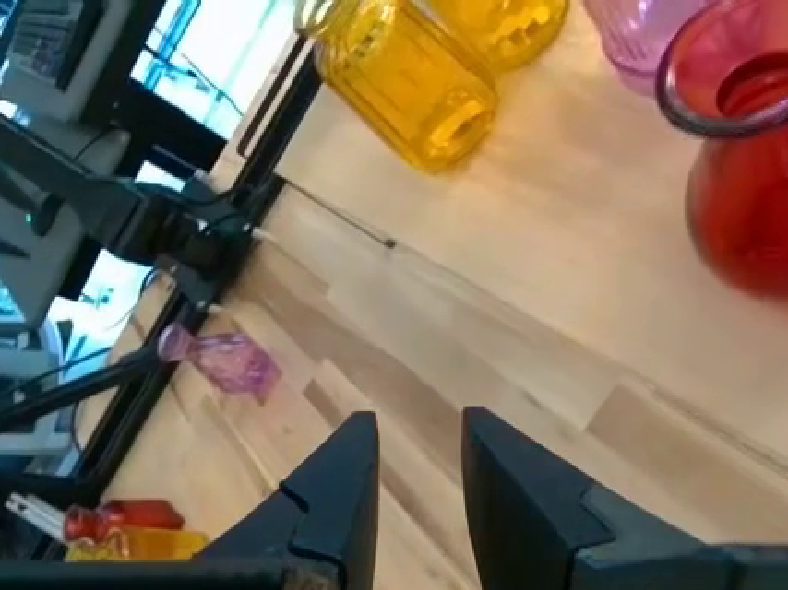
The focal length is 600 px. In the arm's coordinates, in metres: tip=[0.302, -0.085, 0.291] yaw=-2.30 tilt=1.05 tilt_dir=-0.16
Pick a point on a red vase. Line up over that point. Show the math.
Red vase: pixel (785, 166)
Where the gripper would land: (689, 528)
Gap right in the image ≈ 0.063 m
Gap up in the image ≈ 0.078 m
Image right, in the arm's axes = (cos(yaw), sin(yaw)) = (cos(-2.30), sin(-2.30)) = (-0.666, -0.746)
Image up, in the arm's axes = (-sin(yaw), cos(yaw)) = (0.746, -0.666)
Move = gap right * image right + gap up * image up = 0.063 * (-0.666, -0.746) + 0.078 * (0.746, -0.666) = (0.016, -0.099) m
Target = tip + move = (0.302, -0.085) + (0.016, -0.099) = (0.318, -0.184) m
Length of the move = sqrt(0.016^2 + (-0.099)^2) = 0.100 m
Already lined up (within 0.02 m)? 0.100 >= 0.02, so no
